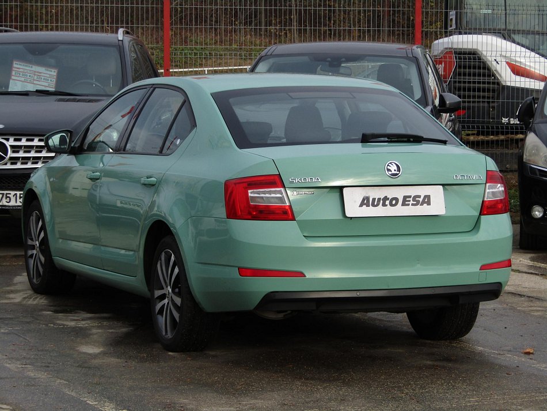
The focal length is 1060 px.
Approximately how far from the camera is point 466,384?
16.4 feet

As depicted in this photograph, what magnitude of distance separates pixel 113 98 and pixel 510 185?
8.65 m

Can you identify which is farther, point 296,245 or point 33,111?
point 33,111

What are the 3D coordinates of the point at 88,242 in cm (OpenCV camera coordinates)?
(-115, 23, 660)

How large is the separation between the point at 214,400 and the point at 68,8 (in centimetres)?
1176

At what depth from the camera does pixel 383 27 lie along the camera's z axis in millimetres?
15680

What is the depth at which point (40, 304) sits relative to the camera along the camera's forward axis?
7.16 meters

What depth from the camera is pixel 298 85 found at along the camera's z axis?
598 centimetres

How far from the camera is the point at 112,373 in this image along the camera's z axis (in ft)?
17.0

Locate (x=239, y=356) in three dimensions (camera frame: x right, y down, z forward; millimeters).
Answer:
(-177, 793, 5574)

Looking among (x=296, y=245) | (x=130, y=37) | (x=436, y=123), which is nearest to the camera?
(x=296, y=245)

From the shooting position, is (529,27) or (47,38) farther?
(529,27)

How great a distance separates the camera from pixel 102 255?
639 centimetres

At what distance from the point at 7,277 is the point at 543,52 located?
995 centimetres

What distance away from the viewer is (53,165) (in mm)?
7348

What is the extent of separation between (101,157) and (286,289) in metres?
2.13

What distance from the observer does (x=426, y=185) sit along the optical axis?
16.8 ft

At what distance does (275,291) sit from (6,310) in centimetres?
257

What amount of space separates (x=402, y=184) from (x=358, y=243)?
0.36 meters

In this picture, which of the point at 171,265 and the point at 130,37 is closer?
the point at 171,265

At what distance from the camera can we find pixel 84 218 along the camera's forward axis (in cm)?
662

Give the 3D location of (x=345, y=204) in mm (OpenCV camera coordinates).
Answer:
(337, -3, 4980)

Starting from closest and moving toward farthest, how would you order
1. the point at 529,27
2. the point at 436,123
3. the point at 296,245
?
1. the point at 296,245
2. the point at 436,123
3. the point at 529,27
